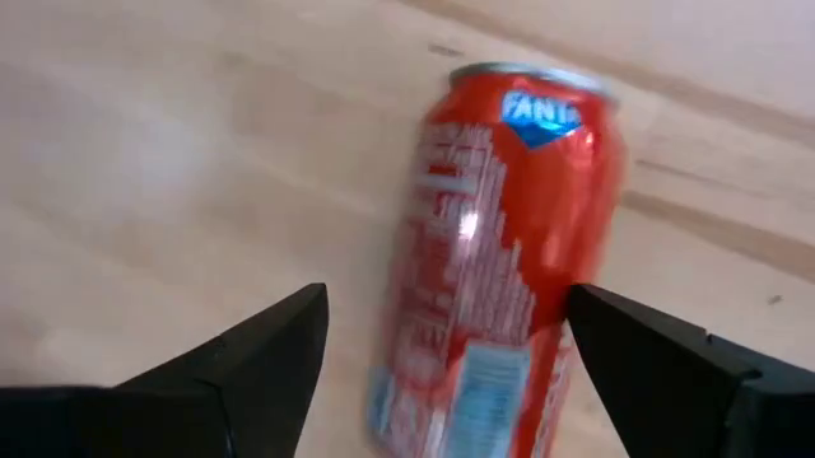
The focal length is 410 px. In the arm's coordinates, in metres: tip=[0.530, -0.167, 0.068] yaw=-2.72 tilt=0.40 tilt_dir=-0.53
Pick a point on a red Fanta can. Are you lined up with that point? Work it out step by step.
Red Fanta can: pixel (522, 158)
Spot straight below the gripper: (455, 298)
Gap right in the image ≈ 0.017 m
Gap up in the image ≈ 0.036 m
Image right, in the arm's axes = (cos(yaw), sin(yaw)) = (cos(-2.72), sin(-2.72)) = (-0.912, -0.409)
Image up, in the arm's axes = (-sin(yaw), cos(yaw)) = (0.409, -0.912)
Move = gap right × image right + gap up × image up = 0.017 × (-0.912, -0.409) + 0.036 × (0.409, -0.912) = (-0.001, -0.040) m
Target = tip + move = (0.530, -0.167) + (-0.001, -0.040) = (0.529, -0.207) m
Length of the move = √((-0.001)² + (-0.040)²) = 0.040 m
Lined up (within 0.02 m)? 0.040 ≥ 0.02, so no
